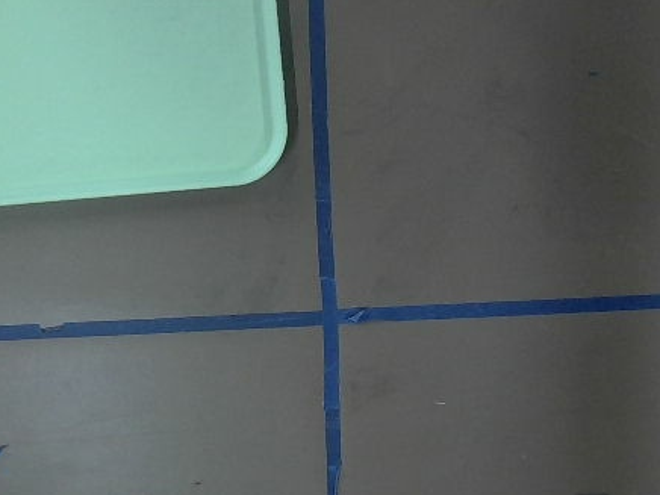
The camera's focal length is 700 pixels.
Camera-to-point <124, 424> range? 45.8cm
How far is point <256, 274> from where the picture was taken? 45.2cm
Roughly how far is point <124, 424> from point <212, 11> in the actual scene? 27.1cm
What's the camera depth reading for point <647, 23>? 45.0cm
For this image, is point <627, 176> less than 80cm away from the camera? Yes
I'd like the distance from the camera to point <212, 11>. 43.0cm
